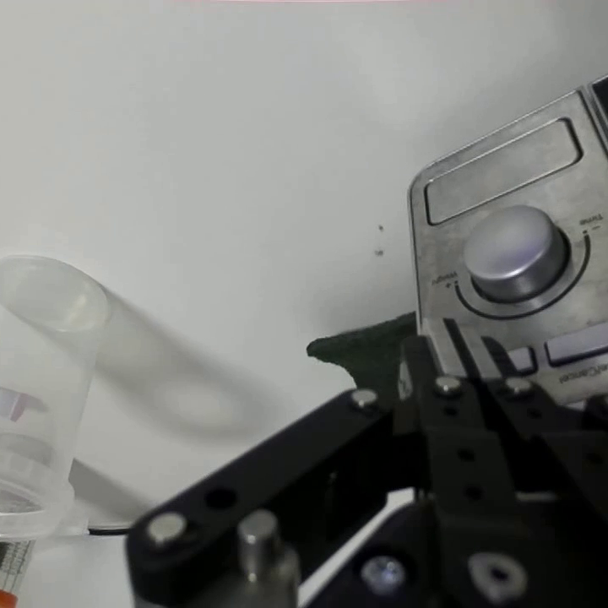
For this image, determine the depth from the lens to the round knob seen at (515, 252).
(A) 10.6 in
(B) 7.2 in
(B) 7.2 in
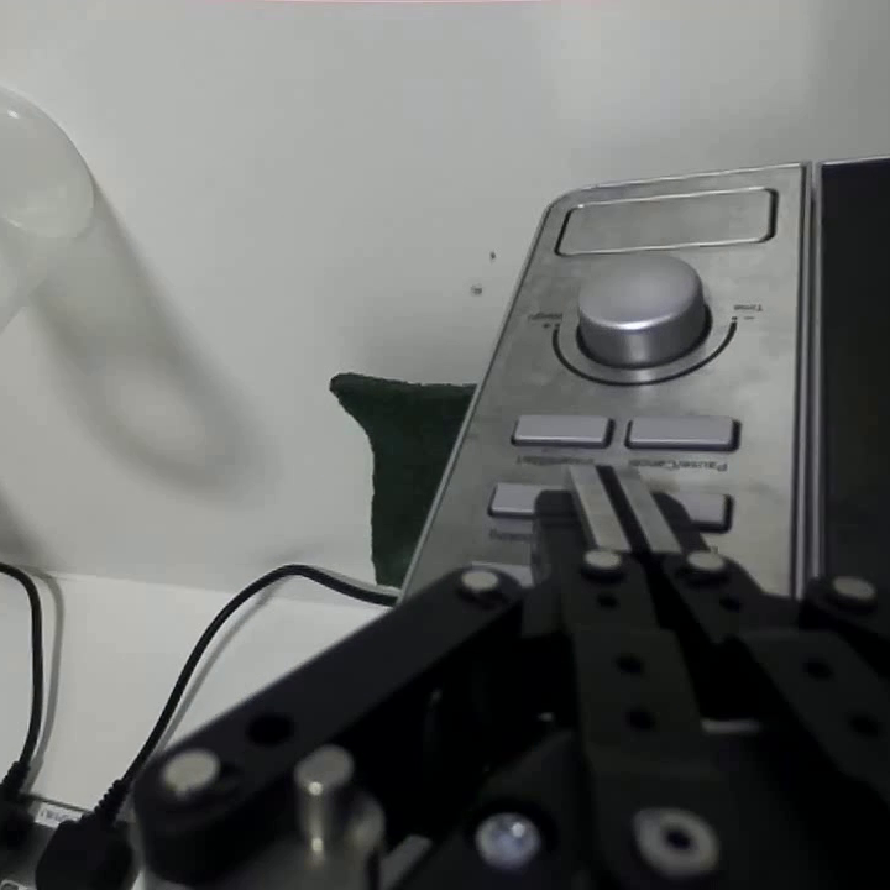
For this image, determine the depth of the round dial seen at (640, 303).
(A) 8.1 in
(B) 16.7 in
(A) 8.1 in
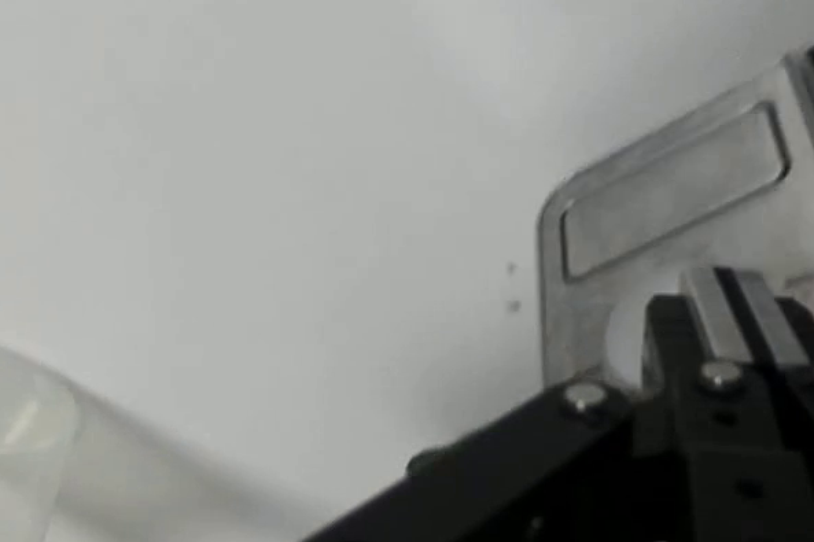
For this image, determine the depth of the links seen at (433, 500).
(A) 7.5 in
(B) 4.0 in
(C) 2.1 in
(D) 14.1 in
(B) 4.0 in
